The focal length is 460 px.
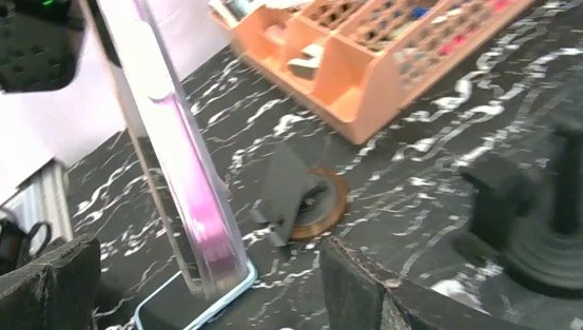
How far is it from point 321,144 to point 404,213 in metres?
0.15

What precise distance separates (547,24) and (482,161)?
1.183ft

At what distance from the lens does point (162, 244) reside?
1.928 feet

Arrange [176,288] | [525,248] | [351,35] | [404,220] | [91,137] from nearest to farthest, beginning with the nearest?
[525,248] < [404,220] < [176,288] < [351,35] < [91,137]

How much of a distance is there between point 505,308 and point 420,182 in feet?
0.49

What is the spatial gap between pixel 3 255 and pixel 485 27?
2.078 ft

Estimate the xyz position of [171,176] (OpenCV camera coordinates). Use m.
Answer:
(-0.025, 0.002, 0.093)

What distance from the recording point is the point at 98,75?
30.43 inches

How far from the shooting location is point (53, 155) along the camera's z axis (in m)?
0.82

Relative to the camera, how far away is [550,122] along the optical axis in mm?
483

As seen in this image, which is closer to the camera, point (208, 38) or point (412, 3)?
point (412, 3)

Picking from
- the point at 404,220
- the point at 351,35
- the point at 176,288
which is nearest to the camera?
the point at 404,220

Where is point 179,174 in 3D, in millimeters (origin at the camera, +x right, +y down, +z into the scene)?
(-23, 2, 93)

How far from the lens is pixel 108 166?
748 mm

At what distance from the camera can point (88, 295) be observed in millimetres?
128

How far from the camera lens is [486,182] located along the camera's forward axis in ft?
0.89

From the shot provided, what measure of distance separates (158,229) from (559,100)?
485 mm

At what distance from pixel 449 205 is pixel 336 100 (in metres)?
0.21

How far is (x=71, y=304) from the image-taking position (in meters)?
0.11

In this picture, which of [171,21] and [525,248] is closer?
[525,248]

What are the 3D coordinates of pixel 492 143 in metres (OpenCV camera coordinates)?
(0.201, -0.020, 0.493)

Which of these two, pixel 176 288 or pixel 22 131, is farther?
pixel 22 131

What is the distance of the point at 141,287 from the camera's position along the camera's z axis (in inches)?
21.91
